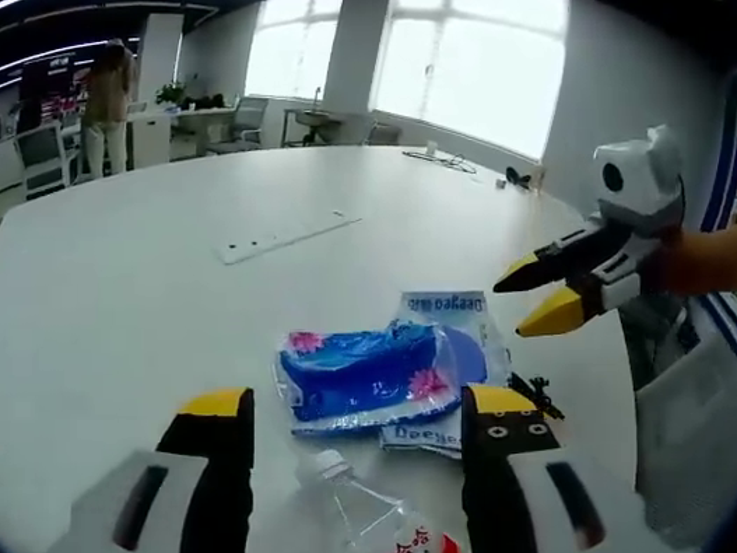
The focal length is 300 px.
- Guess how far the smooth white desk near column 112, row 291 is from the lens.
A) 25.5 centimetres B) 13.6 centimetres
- A)
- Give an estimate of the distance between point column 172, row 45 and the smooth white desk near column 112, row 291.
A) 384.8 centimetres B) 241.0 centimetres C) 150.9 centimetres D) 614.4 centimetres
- D)
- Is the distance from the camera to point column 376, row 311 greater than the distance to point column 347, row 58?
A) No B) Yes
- A)
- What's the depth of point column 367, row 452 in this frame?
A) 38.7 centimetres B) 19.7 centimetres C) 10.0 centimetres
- B)
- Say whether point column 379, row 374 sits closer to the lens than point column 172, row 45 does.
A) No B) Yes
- B)
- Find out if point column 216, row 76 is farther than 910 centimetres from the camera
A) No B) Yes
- A)
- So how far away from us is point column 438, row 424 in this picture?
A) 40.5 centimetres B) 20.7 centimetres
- B)
